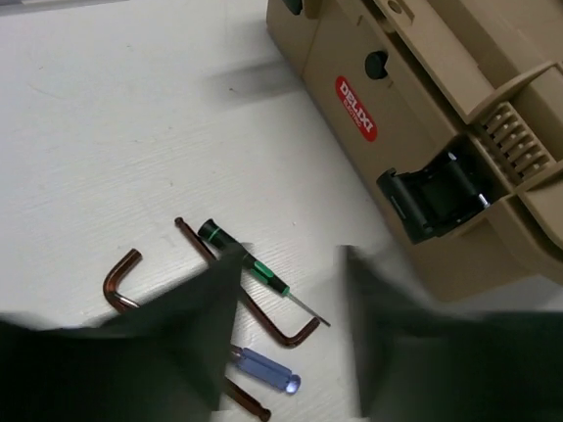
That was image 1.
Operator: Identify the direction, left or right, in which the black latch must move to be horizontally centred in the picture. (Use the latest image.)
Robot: left
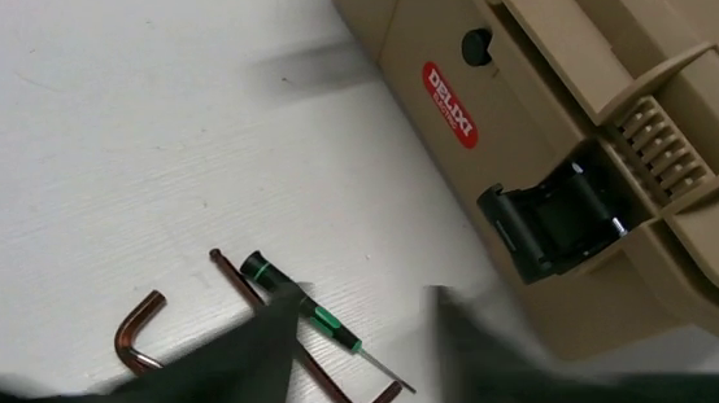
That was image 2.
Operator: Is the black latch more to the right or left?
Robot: right
